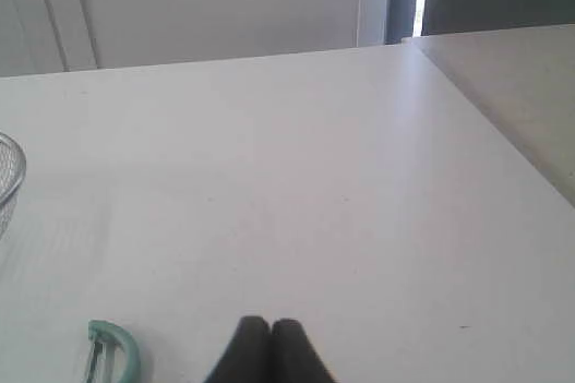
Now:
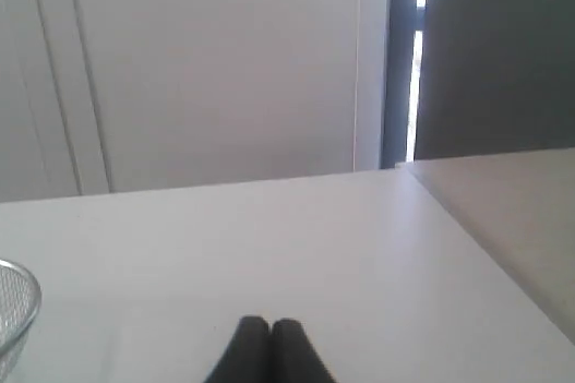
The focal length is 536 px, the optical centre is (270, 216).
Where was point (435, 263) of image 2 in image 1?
[440, 137]
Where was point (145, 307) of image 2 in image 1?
[138, 180]
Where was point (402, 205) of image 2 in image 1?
[407, 80]
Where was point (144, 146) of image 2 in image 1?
[132, 23]
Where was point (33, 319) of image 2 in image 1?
[18, 185]
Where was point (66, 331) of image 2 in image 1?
[57, 203]
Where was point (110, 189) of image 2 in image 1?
[99, 71]
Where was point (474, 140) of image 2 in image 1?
[486, 17]
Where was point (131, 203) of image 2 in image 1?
[120, 78]
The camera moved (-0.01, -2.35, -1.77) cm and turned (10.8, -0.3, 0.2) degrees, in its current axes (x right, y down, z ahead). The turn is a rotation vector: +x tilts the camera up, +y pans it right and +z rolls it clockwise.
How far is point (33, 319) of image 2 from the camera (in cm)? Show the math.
In image 1: (18, 185)
Lens distortion: small
Corrected for the turn = (18, 185) rotated by (-10.8, 0.3, -0.2) degrees = (20, 287)
Disparity in y = 287 - 319 = -32 px
Pixels from centre = 287 - 216 = 71 px
Depth = (focal length * move down - pixels from centre * move ahead) / disparity = (536 * (-2.35) - 71 * (-1.77)) / (-32) = (-1259.6 - (-125.67)) / (-32) = -1133.93 / (-32) = 35.4 cm
